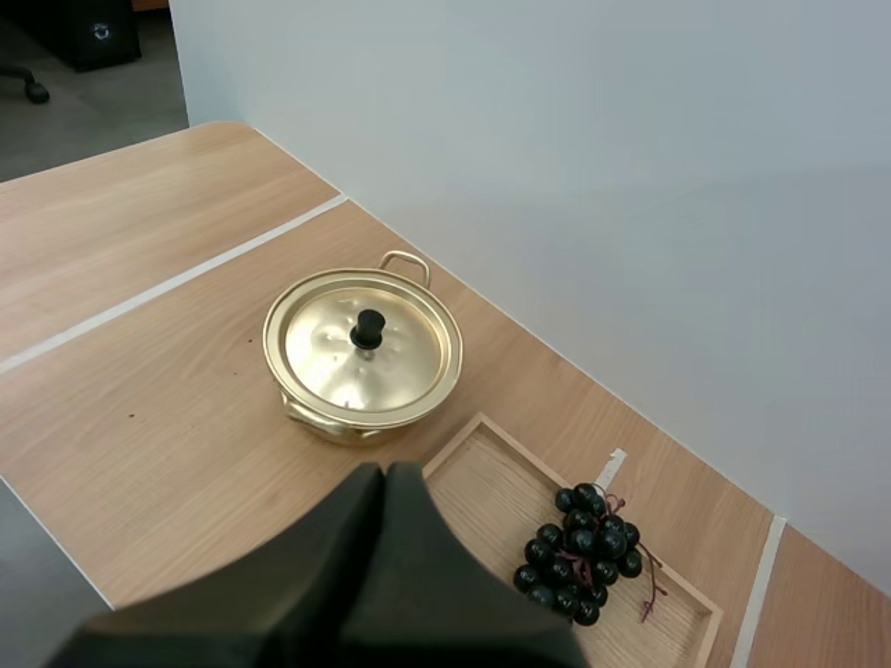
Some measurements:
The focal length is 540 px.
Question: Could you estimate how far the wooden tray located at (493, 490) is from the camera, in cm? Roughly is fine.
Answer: 47 centimetres

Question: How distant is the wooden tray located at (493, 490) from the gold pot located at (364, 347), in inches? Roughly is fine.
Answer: 7 inches

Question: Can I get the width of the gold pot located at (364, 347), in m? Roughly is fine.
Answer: 0.16 metres

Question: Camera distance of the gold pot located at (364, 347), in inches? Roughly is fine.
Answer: 18 inches

